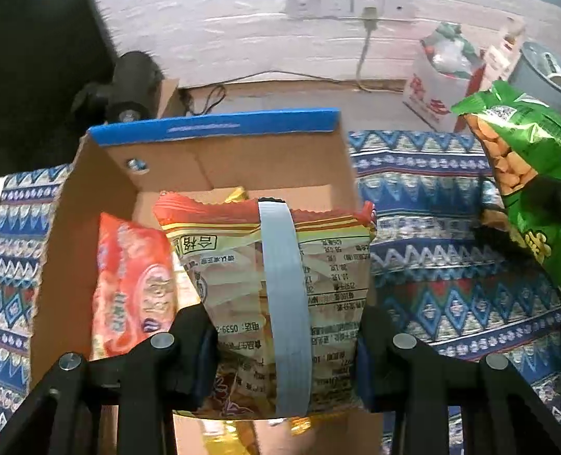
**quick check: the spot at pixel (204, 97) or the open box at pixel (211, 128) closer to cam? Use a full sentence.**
In the depth comparison of the spot at pixel (204, 97) and the open box at pixel (211, 128), the closer one is the open box at pixel (211, 128).

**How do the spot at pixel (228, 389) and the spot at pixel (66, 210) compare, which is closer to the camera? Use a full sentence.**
For the spot at pixel (228, 389) versus the spot at pixel (66, 210), closer to the camera is the spot at pixel (228, 389).

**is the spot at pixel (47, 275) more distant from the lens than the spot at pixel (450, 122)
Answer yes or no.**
no

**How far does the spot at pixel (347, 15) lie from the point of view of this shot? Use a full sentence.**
From the lens, the spot at pixel (347, 15) is about 68.3 centimetres away.

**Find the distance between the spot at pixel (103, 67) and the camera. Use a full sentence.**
The depth of the spot at pixel (103, 67) is 68.7 centimetres.

